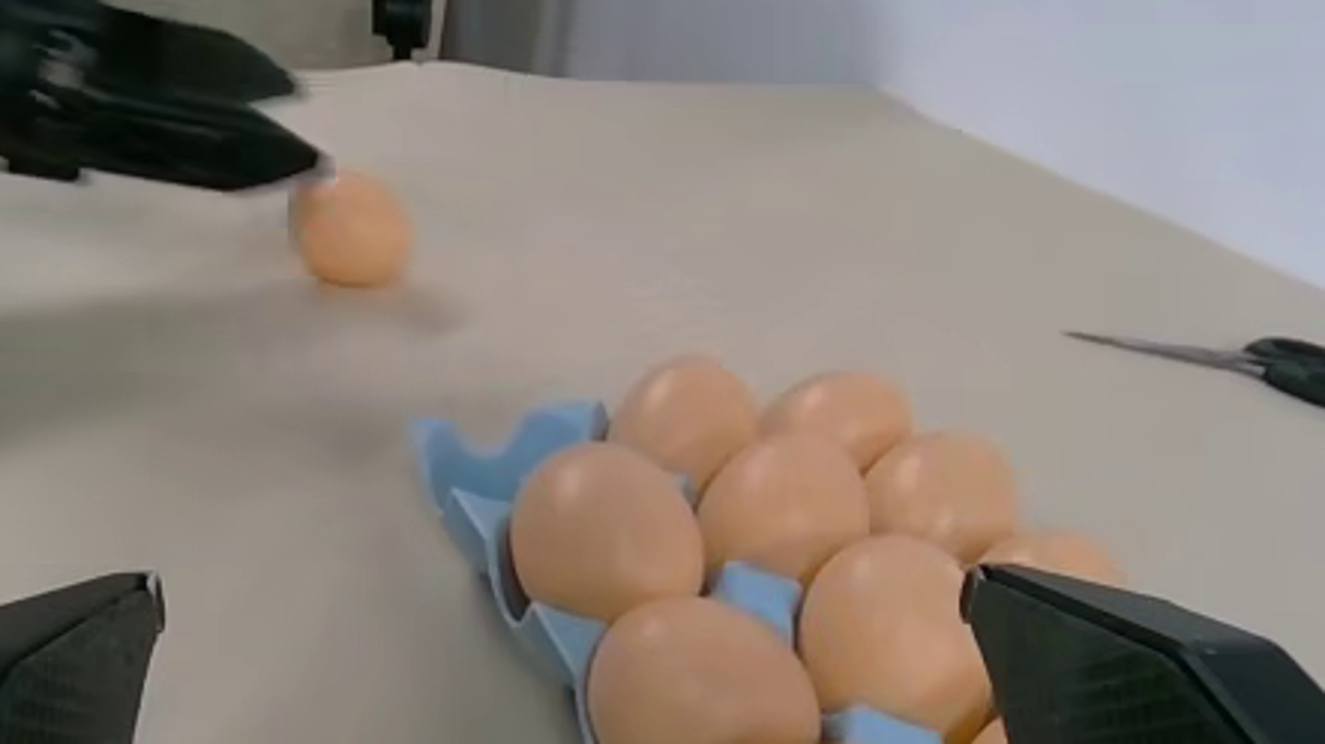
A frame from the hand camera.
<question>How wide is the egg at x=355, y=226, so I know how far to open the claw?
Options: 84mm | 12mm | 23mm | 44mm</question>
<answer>44mm</answer>
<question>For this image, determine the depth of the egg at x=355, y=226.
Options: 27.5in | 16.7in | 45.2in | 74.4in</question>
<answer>16.7in</answer>
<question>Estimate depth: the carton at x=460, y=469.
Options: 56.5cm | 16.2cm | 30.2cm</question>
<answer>30.2cm</answer>
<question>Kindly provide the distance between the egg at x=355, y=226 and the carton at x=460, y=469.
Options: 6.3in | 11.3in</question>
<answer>6.3in</answer>
